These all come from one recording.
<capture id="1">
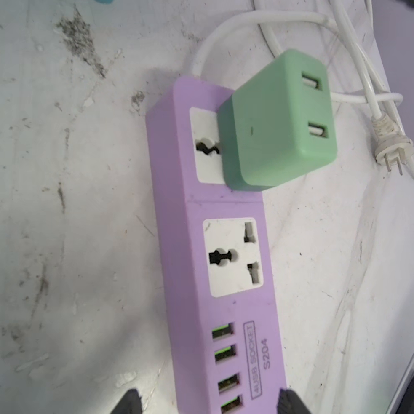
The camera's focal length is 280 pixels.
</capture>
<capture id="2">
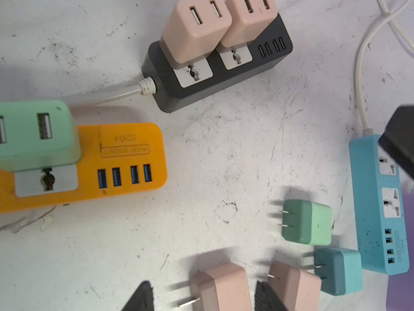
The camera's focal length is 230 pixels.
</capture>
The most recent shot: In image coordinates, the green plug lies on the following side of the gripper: right.
